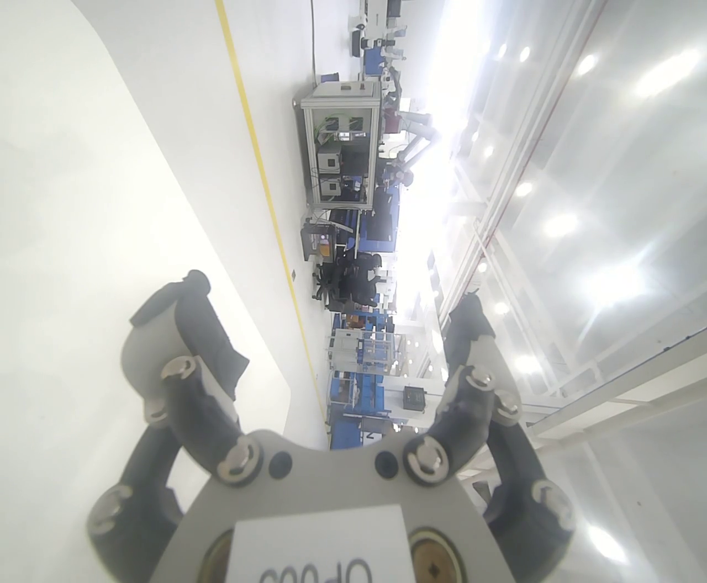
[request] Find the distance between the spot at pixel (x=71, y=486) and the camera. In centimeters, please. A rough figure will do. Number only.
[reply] 23
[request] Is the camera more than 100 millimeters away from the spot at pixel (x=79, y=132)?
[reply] Yes.
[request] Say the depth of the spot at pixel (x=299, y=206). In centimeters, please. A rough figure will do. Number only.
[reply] 305
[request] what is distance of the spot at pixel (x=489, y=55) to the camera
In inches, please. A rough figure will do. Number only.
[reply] 190
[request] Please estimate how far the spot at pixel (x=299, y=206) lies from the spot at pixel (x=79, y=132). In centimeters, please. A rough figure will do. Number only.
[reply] 298
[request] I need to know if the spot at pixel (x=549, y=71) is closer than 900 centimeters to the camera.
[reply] Yes.
